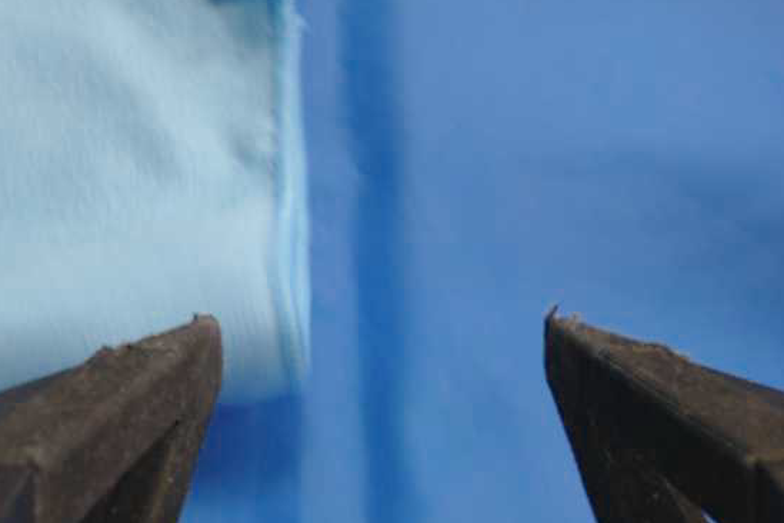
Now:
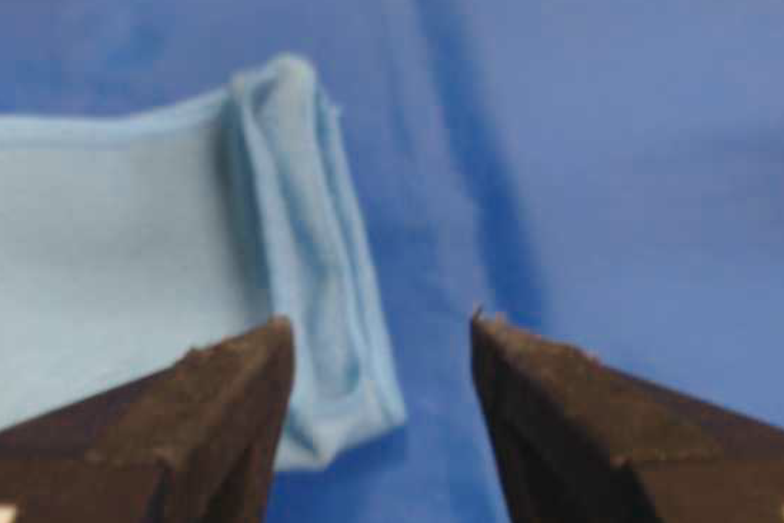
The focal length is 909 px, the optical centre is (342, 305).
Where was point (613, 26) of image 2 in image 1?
[550, 12]
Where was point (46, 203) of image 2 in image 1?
out of view
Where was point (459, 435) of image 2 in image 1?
[280, 463]
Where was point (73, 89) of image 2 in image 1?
out of view
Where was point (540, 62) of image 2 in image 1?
[461, 34]
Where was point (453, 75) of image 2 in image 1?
[359, 25]
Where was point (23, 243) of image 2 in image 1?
out of view
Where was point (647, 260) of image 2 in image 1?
[529, 298]
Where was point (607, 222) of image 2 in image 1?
[495, 243]
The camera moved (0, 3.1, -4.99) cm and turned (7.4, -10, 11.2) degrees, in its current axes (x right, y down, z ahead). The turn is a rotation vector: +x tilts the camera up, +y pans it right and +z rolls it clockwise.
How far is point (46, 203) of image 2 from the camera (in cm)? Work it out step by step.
Match in image 1: out of view, so can't triangulate
Depth by eye ≈ 32.6 cm
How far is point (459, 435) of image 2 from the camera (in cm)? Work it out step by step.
Match in image 1: (280, 463)
Lens distortion: small
Without the rotation = (280, 463) rotated by (-7.4, 10, -11.2) degrees = (484, 582)
Disparity in y = 582 − 435 = 147 px
Pixels from centre = 582 − 305 = 277 px
Depth = (focal length × move down − pixels from centre × move ahead) / disparity = (909 × 3.1 − 277 × (-4.99)) / 147 = (2817.9 − (-1382.23)) / 147 = 4200.13 / 147 = 28.6 cm
